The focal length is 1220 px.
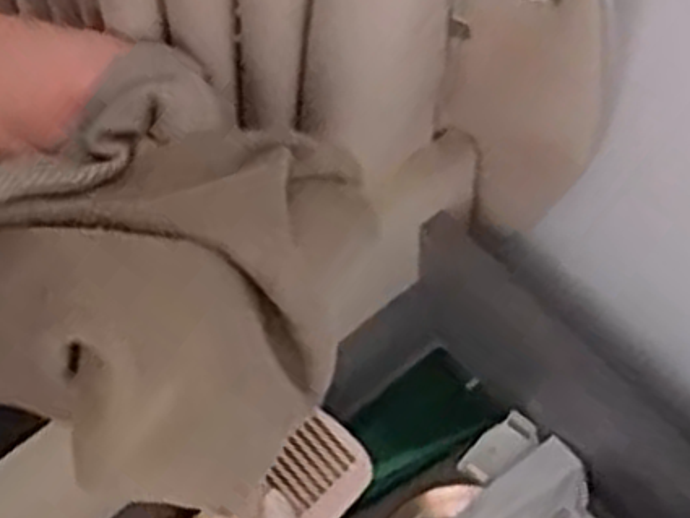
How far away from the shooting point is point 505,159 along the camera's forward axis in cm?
63.3

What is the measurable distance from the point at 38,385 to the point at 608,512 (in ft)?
1.280

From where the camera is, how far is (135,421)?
31.5cm

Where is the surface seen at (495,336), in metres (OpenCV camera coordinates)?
(0.084, 0.043, 0.685)

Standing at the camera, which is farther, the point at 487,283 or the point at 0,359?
the point at 487,283

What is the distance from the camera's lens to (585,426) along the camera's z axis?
659mm

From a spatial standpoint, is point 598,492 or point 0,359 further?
point 598,492

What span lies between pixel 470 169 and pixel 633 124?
10.1cm

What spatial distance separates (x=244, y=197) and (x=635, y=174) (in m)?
0.287

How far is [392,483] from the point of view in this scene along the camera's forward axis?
0.708m

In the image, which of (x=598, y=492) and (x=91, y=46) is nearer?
(x=91, y=46)

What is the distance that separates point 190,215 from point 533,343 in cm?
34.9

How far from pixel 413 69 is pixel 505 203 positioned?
0.176 metres

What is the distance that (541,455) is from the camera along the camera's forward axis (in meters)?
0.673

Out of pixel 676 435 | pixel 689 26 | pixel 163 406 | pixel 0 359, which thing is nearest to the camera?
pixel 163 406

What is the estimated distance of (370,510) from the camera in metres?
0.694

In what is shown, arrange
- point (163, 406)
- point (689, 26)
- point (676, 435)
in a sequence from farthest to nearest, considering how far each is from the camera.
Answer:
point (676, 435) → point (689, 26) → point (163, 406)

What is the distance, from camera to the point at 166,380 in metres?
0.320

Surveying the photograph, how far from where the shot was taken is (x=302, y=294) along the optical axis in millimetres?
352

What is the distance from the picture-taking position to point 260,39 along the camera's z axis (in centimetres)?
41.5

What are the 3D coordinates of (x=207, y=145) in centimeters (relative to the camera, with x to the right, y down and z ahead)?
(-4.4, -3.6, 39.2)

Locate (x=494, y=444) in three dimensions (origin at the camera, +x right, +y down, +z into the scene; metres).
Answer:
(0.084, 0.105, 0.693)

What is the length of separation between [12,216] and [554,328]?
0.363 metres
